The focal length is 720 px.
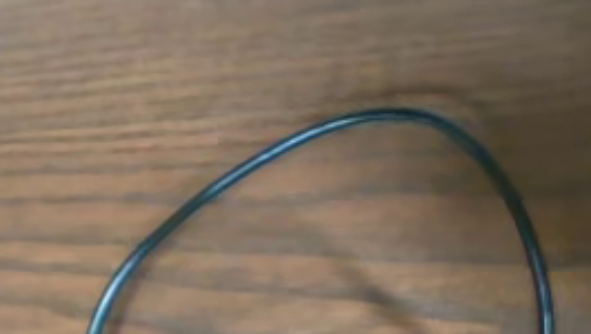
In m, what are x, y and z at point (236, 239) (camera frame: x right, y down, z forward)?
(-0.022, 0.027, 0.270)

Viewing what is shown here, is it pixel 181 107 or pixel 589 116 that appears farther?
pixel 181 107

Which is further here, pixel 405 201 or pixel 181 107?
pixel 181 107

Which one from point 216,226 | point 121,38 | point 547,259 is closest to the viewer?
point 547,259

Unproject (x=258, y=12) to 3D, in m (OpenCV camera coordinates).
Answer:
(-0.015, -0.062, 0.298)

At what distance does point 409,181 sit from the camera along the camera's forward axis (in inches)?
10.41

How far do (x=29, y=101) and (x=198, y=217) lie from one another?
9.3 centimetres

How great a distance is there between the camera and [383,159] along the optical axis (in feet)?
0.882

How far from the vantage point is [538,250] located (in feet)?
0.810

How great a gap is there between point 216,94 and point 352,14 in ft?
0.202

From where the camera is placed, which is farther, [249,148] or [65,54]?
[65,54]

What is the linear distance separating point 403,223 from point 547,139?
5.9cm

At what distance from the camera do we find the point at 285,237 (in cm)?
26.6

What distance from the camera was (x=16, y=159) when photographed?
0.299m

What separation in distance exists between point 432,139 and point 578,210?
5.7cm

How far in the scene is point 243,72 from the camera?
291 mm

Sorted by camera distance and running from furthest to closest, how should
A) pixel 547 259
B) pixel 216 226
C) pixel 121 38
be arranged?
pixel 121 38, pixel 216 226, pixel 547 259

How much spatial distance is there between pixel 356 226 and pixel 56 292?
11.9 cm

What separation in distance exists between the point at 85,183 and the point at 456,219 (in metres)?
0.146

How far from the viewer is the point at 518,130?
10.36 inches

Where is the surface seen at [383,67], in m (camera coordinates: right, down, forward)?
(0.033, -0.037, 0.281)

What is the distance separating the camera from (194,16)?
30.3 centimetres

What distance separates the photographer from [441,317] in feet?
0.810
